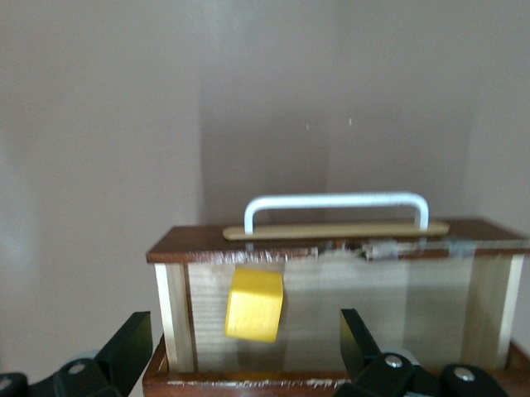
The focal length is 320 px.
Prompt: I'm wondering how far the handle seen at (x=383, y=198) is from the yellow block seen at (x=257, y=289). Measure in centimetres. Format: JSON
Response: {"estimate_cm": 13.9}

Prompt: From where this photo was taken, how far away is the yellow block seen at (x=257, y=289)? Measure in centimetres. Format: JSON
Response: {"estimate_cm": 29.1}

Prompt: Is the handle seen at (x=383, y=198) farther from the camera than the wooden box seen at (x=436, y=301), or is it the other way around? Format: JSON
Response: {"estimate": "wooden box"}

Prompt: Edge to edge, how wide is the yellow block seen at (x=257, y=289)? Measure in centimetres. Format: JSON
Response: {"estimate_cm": 4.7}

